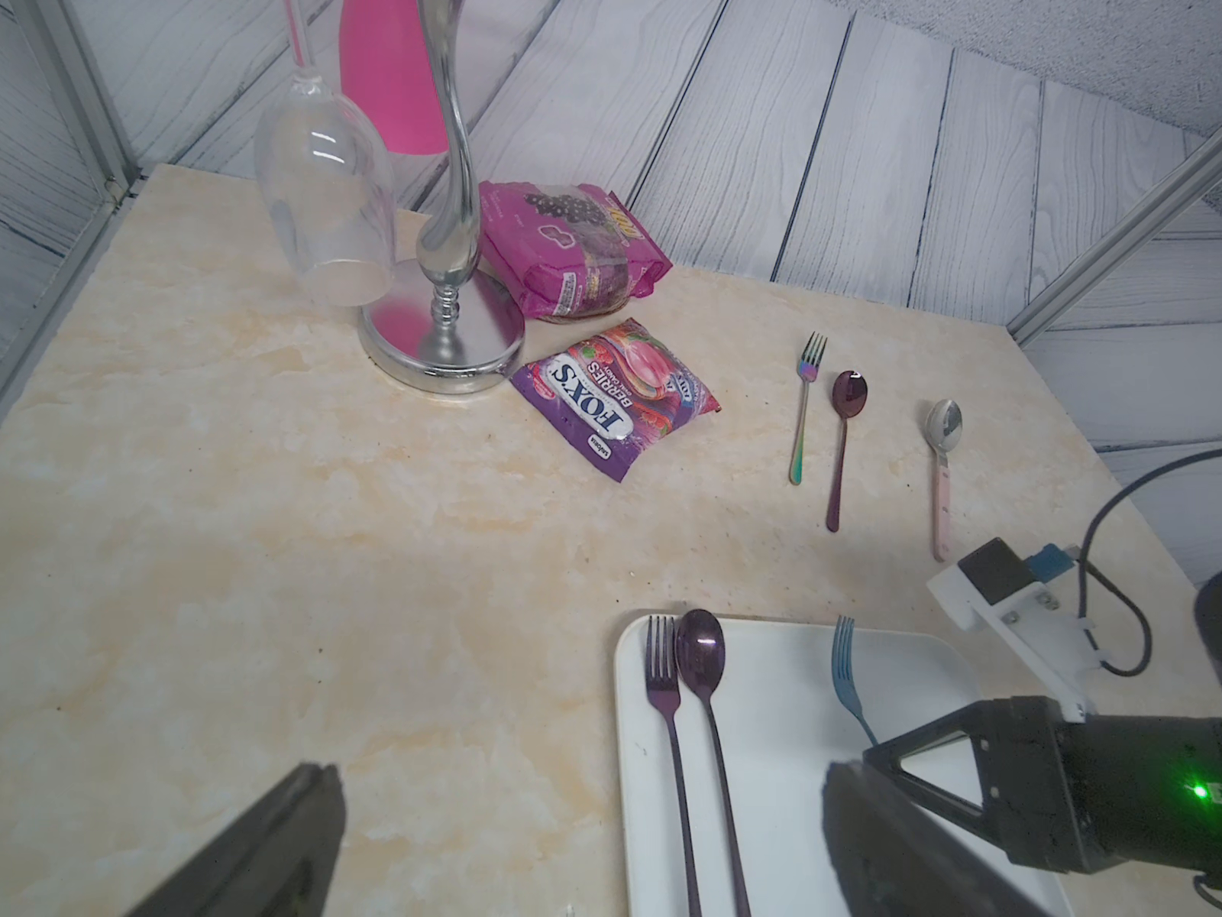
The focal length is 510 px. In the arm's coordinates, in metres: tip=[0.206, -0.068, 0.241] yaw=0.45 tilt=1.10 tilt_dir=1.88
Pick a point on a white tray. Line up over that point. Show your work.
White tray: at (790, 730)
Spot straight below the gripper: (449, 825)
Error right in the image: about 0.222 m
Error up in the image: about 0.054 m
Image right, in the arm's axes = (cos(yaw), sin(yaw)) = (cos(0.45), sin(0.45)) = (0.900, 0.435)
Image up, in the arm's axes = (-sin(yaw), cos(yaw)) = (-0.435, 0.900)
Move = error right * image right + error up * image up = 0.222 * (0.900, 0.435) + 0.054 * (-0.435, 0.900) = (0.176, 0.145) m
Target = tip + move = (0.206, -0.068) + (0.176, 0.145) = (0.382, 0.077) m
Length of the move = sqrt(0.176^2 + 0.145^2) = 0.228 m
Lined up to begin with (within 0.02 m)? 0.228 >= 0.02, so no
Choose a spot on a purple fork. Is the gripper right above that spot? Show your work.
Purple fork: at (663, 685)
Spot straight below the gripper: (449, 825)
Error right in the image: about 0.129 m
Error up in the image: about 0.073 m
Image right, in the arm's axes = (cos(yaw), sin(yaw)) = (cos(0.45), sin(0.45)) = (0.900, 0.435)
Image up, in the arm's axes = (-sin(yaw), cos(yaw)) = (-0.435, 0.900)
Move = error right * image right + error up * image up = 0.129 * (0.900, 0.435) + 0.073 * (-0.435, 0.900) = (0.084, 0.122) m
Target = tip + move = (0.206, -0.068) + (0.084, 0.122) = (0.290, 0.054) m
Length of the move = sqrt(0.084^2 + 0.122^2) = 0.148 m
Lined up (within 0.02 m)? 0.148 >= 0.02, so no
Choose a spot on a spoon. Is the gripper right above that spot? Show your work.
Spoon: at (698, 628)
Spot straight below the gripper: (449, 825)
Error right in the image: about 0.151 m
Error up in the image: about 0.106 m
Image right, in the arm's axes = (cos(yaw), sin(yaw)) = (cos(0.45), sin(0.45)) = (0.900, 0.435)
Image up, in the arm's axes = (-sin(yaw), cos(yaw)) = (-0.435, 0.900)
Move = error right * image right + error up * image up = 0.151 * (0.900, 0.435) + 0.106 * (-0.435, 0.900) = (0.090, 0.161) m
Target = tip + move = (0.206, -0.068) + (0.090, 0.161) = (0.296, 0.093) m
Length of the move = sqrt(0.090^2 + 0.161^2) = 0.184 m
Lined up (within 0.02 m)? 0.184 >= 0.02, so no
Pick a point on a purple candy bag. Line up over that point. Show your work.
Purple candy bag: at (571, 253)
Spot straight below the gripper: (449, 825)
Error right in the image: about 0.051 m
Error up in the image: about 0.393 m
Image right, in the arm's axes = (cos(yaw), sin(yaw)) = (cos(0.45), sin(0.45)) = (0.900, 0.435)
Image up, in the arm's axes = (-sin(yaw), cos(yaw)) = (-0.435, 0.900)
Move = error right * image right + error up * image up = 0.051 * (0.900, 0.435) + 0.393 * (-0.435, 0.900) = (-0.125, 0.376) m
Target = tip + move = (0.206, -0.068) + (-0.125, 0.376) = (0.081, 0.308) m
Length of the move = sqrt((-0.125)^2 + 0.376^2) = 0.396 m
Lined up to begin with (within 0.02 m)? 0.396 >= 0.02, so no
